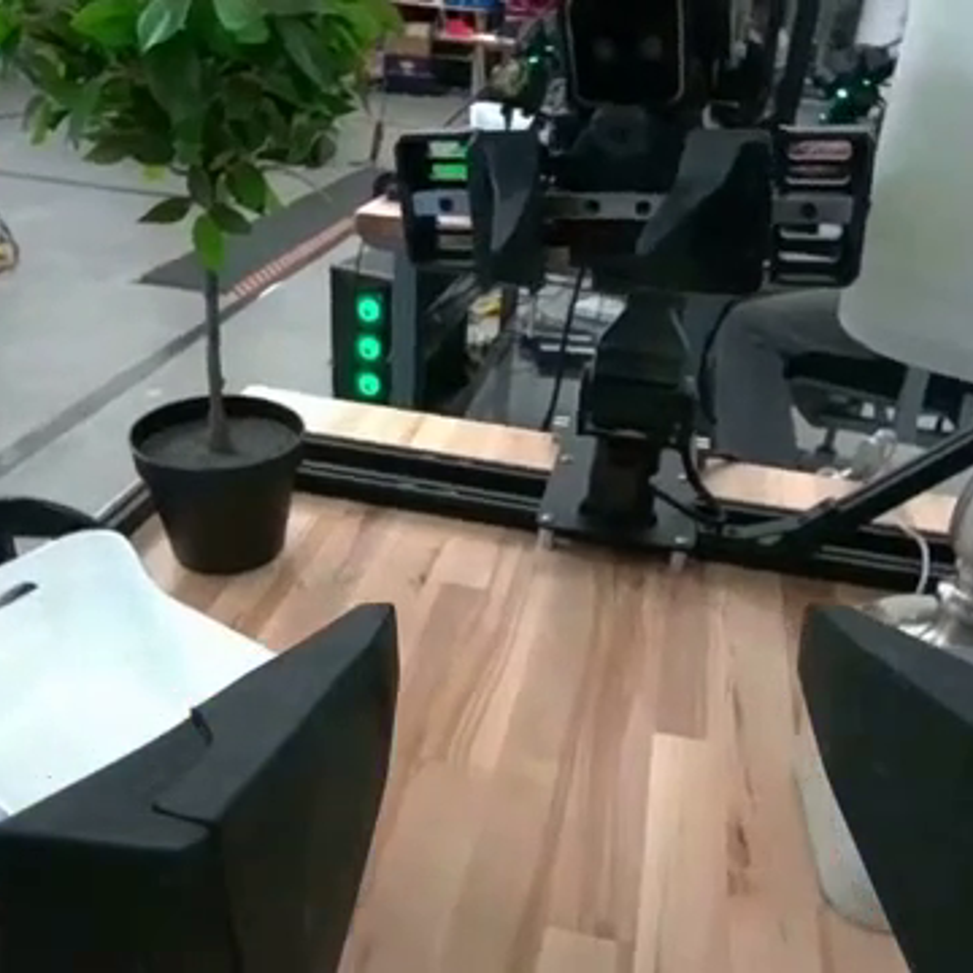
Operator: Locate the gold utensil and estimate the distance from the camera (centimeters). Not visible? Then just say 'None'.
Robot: None
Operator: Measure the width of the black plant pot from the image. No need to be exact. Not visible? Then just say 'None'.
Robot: approx. 10 cm
